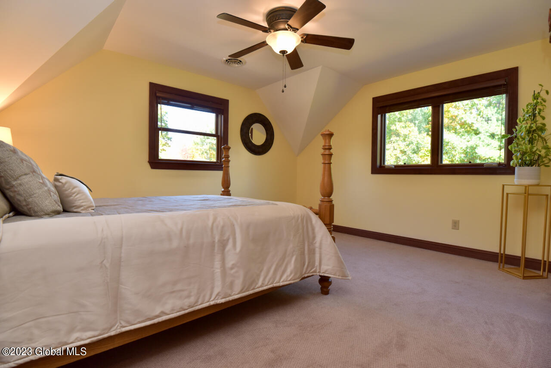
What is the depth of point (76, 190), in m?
1.340
